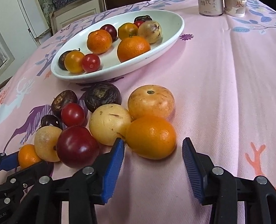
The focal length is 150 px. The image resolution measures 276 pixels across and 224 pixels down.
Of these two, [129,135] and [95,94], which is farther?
[95,94]

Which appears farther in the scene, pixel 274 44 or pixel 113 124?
pixel 274 44

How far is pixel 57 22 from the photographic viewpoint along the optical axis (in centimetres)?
113.0

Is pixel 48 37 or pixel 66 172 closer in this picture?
pixel 66 172

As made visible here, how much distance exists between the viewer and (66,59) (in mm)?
222

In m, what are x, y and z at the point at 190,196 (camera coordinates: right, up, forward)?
(0.038, -0.064, 0.098)

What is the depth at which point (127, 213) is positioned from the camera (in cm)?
10.4

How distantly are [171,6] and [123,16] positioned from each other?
6.40 inches

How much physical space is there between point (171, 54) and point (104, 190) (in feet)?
0.669

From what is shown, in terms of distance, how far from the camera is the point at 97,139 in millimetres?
138

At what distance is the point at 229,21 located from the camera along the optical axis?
0.245 metres

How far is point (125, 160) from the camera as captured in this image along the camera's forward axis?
0.135m

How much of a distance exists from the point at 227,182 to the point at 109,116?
0.341ft

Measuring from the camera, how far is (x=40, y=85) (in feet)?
0.934

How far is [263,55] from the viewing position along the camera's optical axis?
0.505 feet

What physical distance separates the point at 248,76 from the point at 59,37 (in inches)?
24.67

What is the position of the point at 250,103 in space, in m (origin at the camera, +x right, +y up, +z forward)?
(0.113, 0.007, 0.125)
